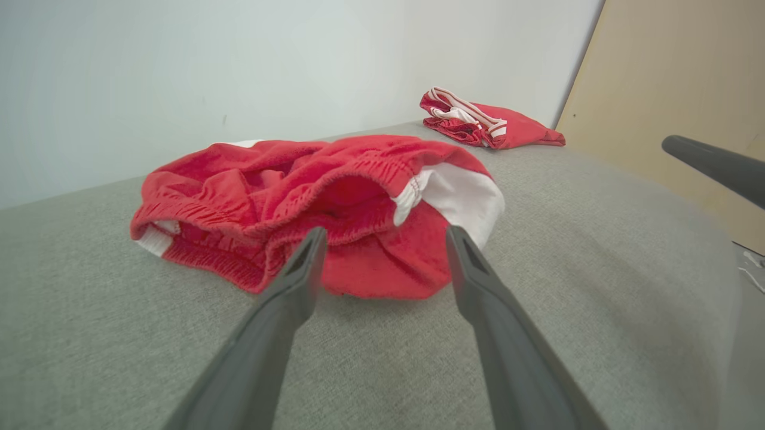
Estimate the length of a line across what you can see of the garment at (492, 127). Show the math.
Physical span ≈ 21.2 cm
Endpoints: (420, 105), (544, 144)
Span in the image = √((544 - 420)² + (144 - 105)²) = 130 px
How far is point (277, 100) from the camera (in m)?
0.50
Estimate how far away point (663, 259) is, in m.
0.27
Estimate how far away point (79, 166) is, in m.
0.38
